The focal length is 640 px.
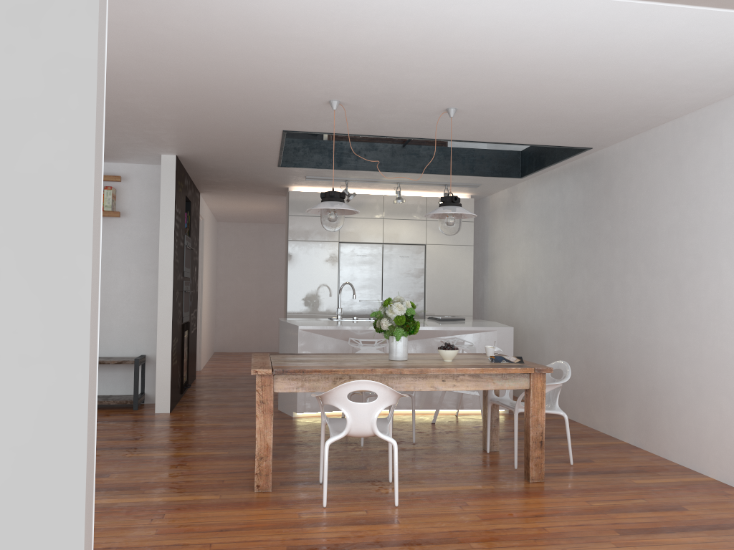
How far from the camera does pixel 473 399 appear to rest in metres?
6.25

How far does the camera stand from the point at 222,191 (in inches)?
333

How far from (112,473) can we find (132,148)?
3.12 metres

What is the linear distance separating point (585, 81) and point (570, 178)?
246cm

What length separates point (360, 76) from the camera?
3.86 meters

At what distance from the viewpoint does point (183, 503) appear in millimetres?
3562

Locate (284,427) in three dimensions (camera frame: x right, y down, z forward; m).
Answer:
(-0.72, 1.34, 5.56)

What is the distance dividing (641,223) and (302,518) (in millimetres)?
3492

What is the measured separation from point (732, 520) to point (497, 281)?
4841 mm

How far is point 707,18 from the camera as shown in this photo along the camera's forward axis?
2.98 m

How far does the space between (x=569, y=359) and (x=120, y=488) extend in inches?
166

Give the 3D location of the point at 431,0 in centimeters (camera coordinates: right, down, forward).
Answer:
(29, -123, 284)

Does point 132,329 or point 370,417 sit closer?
point 370,417

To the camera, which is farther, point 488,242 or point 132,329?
point 488,242

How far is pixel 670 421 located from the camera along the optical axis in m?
4.66

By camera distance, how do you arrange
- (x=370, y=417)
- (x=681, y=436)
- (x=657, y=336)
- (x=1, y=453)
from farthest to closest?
(x=657, y=336), (x=681, y=436), (x=370, y=417), (x=1, y=453)

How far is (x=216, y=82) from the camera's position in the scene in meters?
4.01

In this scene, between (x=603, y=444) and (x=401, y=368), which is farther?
(x=603, y=444)

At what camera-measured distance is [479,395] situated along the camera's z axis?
582 cm

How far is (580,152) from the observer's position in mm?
5797

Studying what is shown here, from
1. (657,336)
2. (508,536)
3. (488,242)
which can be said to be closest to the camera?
(508,536)

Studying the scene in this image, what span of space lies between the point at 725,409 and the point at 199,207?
665 cm

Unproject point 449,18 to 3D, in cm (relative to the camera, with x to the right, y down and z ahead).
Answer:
(39, -122, 303)
